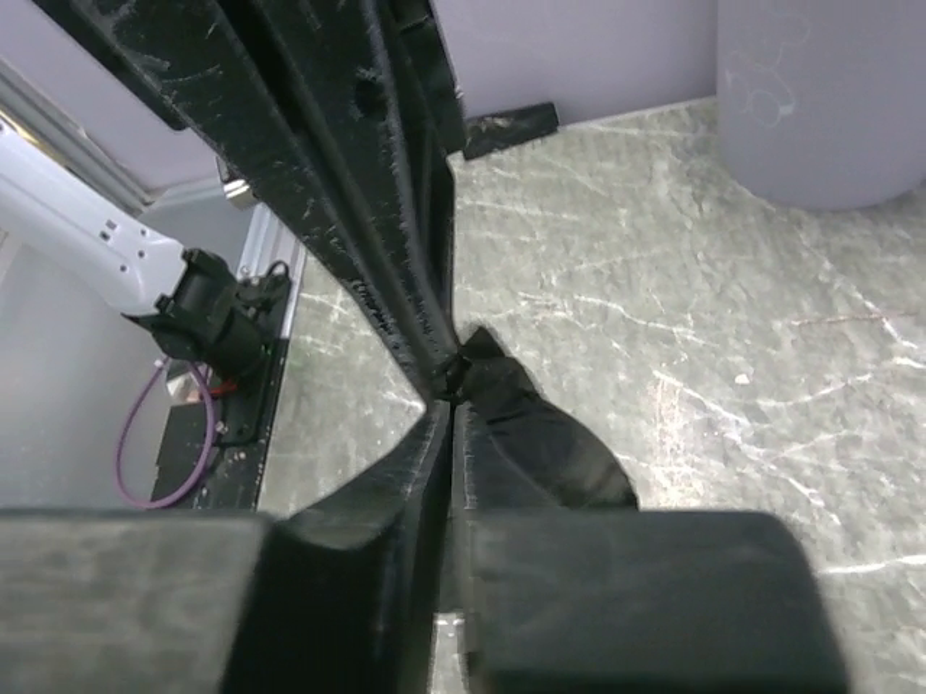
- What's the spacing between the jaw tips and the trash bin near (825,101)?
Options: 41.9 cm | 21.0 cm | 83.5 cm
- 41.9 cm
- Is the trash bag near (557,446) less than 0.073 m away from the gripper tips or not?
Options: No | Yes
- Yes
